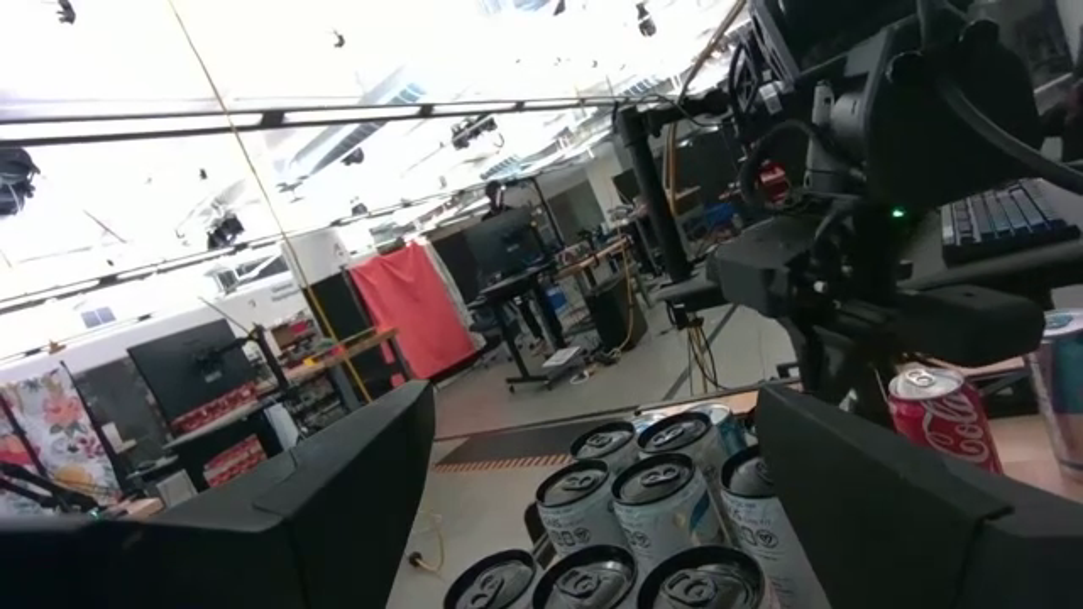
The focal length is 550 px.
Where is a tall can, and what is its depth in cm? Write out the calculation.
Pixel: (1055, 362)
Endpoints: (1054, 312), (1054, 449)
Apparent span = 449 − 312 = 137 px
Physical span ≈ 11.6 cm
Distance = focal length × physical span / apparent span = 550 × 11.6 / 137 = 46.6 cm
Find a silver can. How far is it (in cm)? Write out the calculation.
Pixel: (572, 496)
Endpoints: (539, 517), (610, 501)
Apparent span = √((610 − 539)² + (517 − 501)²) = 73 px
Physical span ≈ 4.7 cm
Distance = focal length × physical span / apparent span = 550 × 4.7 / 73 = 35.4 cm
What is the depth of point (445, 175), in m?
5.446
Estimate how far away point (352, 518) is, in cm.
7.2
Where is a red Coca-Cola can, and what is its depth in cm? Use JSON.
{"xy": [938, 408], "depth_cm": 42.8}
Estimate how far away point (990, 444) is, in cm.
43.3
